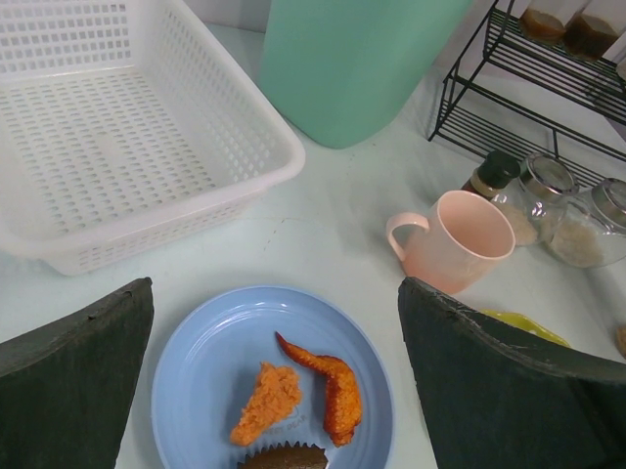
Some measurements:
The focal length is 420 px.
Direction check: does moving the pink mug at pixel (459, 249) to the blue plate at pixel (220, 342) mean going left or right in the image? Left.
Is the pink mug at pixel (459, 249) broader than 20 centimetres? No.
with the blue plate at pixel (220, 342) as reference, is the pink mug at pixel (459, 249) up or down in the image Up.
